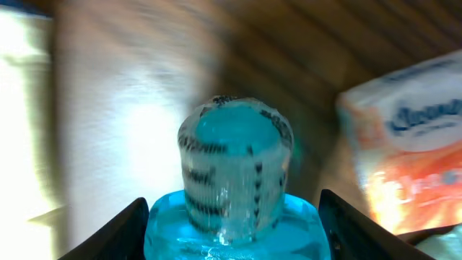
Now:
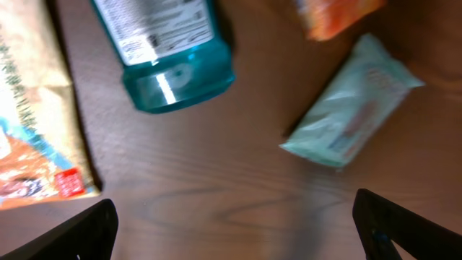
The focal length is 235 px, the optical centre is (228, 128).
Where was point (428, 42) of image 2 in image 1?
out of view
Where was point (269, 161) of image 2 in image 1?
out of view
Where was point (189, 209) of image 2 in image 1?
out of view
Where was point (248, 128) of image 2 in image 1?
out of view
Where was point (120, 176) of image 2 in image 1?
out of view
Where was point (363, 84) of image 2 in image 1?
out of view
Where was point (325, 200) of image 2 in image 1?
out of view
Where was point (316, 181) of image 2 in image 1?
out of view
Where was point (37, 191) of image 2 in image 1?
out of view
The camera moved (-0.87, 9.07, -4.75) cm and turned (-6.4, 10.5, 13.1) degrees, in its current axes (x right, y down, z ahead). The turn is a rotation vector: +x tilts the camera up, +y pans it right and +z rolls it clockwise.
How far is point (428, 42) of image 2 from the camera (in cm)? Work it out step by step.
In image 1: out of view, so can't triangulate
Estimated depth ≈ 23.6 cm
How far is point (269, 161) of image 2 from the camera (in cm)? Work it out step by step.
In image 1: out of view, so can't triangulate
Estimated depth ≈ 26.1 cm
